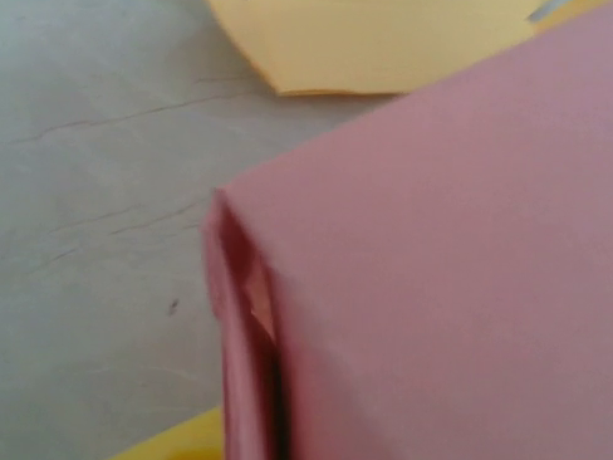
- I need to know if the point at <189, 211> is closer than 200 mm to the camera.
- yes
- What's the distance to the point at <54, 5> from the camera position?
- 137 mm
- What's the range from the camera to the point at <181, 157>?
- 139 mm
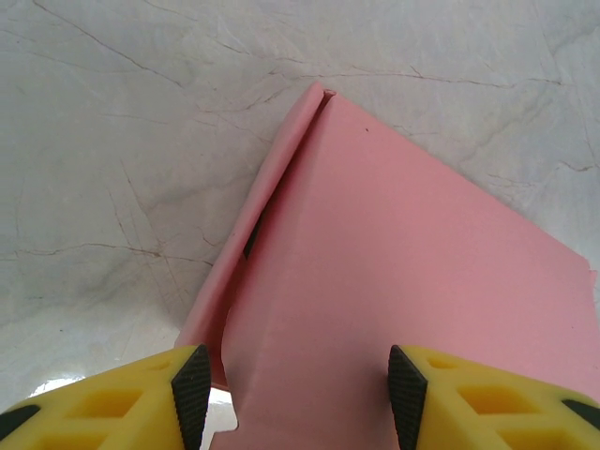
- I need to know if the point at <372, 330> is closer than 200 mm to the camera.
- yes
- What's the distance to the point at <512, 310> from the camera position?
- 128 mm
- What's the range from the camera to the point at <33, 124>?
- 129 mm
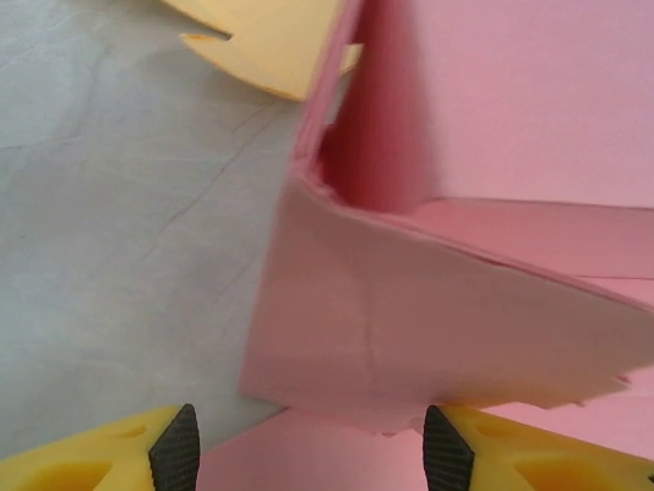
- I need to know if the point at <589, 147> is closer than 20 mm to the camera.
- no
- What's the distance to the point at <561, 421> from the camera position?
- 144 mm
- What's the range from the camera to the point at <218, 356>?
- 132 mm
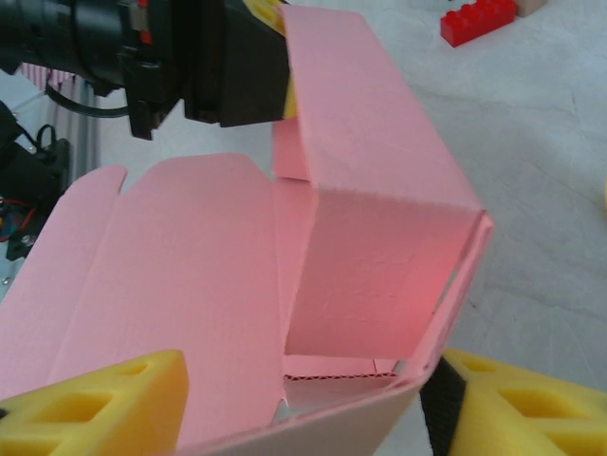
- I need to know if the point at <548, 277> is closer than 500 mm to the camera.
- yes
- What's the distance to the point at <48, 417> from the camera position?
- 66 mm
- What's the range from the camera to the point at <280, 150>?
- 232 mm
